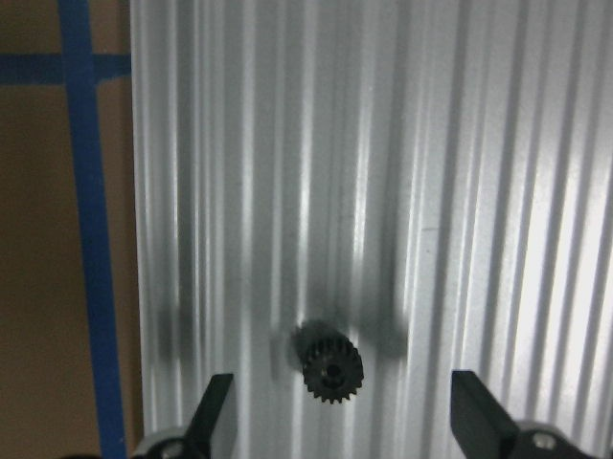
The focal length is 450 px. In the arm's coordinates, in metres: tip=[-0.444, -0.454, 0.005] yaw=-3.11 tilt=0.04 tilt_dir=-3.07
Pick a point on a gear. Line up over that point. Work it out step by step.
Gear: pixel (332, 370)
Going straight down, the gripper lands at: (341, 389)
Error right in the image: about -0.003 m
Error up in the image: about 0.007 m
Image right, in the arm's axes = (cos(yaw), sin(yaw)) = (cos(-3.11), sin(-3.11)) = (-1.000, -0.032)
Image up, in the arm's axes = (-sin(yaw), cos(yaw)) = (0.032, -1.000)
Move = error right * image right + error up * image up = -0.003 * (-1.000, -0.032) + 0.007 * (0.032, -1.000) = (0.003, -0.007) m
Goal = tip + move = (-0.444, -0.454) + (0.003, -0.007) = (-0.441, -0.461) m
Distance to move = sqrt(0.003^2 + (-0.007)^2) = 0.008 m
Lined up already (within 0.02 m)? 0.008 < 0.02, so yes
